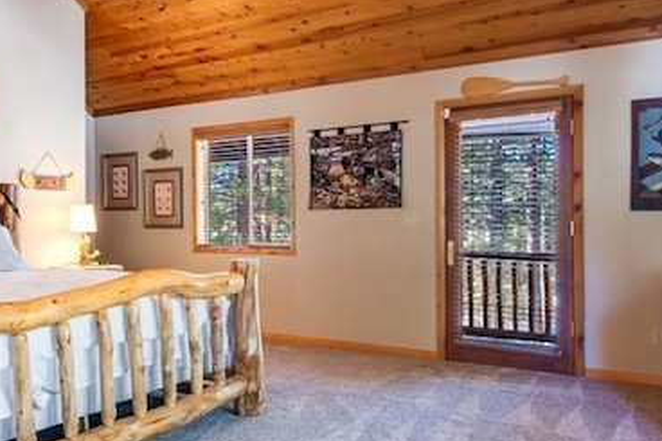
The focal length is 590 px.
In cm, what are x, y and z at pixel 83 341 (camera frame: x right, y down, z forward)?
(-102, 50, 231)

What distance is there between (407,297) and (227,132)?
2347 mm

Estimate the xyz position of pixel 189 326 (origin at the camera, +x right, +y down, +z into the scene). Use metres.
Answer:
(-0.70, 0.53, 2.87)

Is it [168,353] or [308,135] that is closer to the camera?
[168,353]

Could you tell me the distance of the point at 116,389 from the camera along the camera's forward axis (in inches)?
101

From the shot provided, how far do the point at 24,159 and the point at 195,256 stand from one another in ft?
6.58

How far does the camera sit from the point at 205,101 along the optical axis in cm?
584

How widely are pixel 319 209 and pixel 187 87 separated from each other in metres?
1.81

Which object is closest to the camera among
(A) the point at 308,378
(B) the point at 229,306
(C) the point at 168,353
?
(C) the point at 168,353

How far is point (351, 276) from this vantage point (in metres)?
5.23

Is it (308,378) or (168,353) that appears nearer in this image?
(168,353)

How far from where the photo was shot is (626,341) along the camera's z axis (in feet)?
14.4

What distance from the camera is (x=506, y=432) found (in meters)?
3.25

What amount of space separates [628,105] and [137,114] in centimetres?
450

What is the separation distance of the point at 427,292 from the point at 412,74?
5.80 feet

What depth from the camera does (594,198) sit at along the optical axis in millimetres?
4458

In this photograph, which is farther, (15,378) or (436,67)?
(436,67)

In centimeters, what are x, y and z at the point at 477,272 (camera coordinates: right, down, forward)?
(130, 48, 563)

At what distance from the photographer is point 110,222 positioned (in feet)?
21.0

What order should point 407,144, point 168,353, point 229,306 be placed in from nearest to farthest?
point 168,353 → point 229,306 → point 407,144

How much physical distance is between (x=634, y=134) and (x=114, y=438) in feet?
12.6

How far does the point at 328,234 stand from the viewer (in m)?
5.32

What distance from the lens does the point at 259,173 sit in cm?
569
